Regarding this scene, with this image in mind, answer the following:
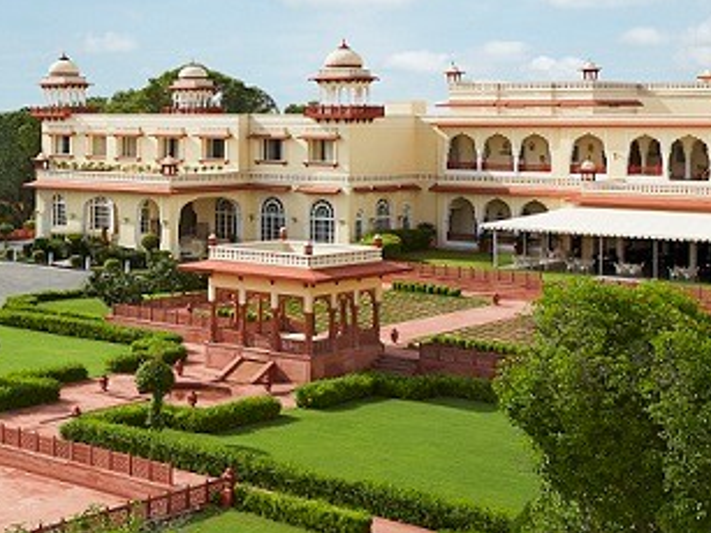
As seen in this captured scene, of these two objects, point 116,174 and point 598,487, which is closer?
point 598,487

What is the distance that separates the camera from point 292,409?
3319cm

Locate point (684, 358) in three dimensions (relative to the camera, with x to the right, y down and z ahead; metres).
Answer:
(3.15, 0.88, 13.84)

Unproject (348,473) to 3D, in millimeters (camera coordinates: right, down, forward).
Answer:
(-136, 3857, 26409)

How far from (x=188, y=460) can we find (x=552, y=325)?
13.5 m

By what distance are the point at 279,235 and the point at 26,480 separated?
117 ft

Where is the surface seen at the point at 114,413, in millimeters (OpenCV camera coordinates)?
(-5166, 3156, 30130)

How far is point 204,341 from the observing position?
135ft

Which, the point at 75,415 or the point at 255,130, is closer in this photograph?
the point at 75,415

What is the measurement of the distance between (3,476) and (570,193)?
35.5 meters

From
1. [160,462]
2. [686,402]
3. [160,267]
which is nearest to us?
[686,402]

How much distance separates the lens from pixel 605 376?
14.3 m

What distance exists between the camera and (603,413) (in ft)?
46.4

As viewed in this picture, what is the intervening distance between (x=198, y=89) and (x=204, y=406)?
1345 inches

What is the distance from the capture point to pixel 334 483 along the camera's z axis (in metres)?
24.8

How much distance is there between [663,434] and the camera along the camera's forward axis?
13.7m

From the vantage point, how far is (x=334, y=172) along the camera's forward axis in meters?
59.4

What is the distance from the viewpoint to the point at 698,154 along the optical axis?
5966cm

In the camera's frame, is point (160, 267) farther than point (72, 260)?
No

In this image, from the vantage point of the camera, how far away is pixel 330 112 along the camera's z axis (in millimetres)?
59340

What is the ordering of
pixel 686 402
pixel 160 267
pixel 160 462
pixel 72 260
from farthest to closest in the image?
pixel 72 260 → pixel 160 267 → pixel 160 462 → pixel 686 402

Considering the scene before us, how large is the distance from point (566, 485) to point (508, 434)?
1578 cm

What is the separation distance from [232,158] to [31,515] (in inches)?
1524
